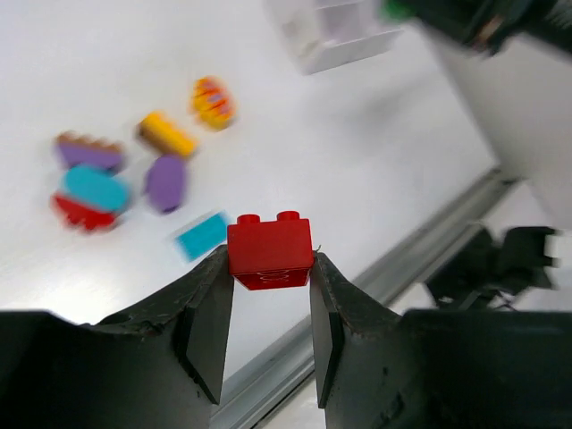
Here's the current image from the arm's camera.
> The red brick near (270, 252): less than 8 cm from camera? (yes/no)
no
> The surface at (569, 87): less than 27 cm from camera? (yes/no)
no
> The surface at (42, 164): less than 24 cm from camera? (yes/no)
no
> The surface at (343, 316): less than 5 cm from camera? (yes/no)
no
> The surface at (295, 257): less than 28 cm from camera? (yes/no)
yes
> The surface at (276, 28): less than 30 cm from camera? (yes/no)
no
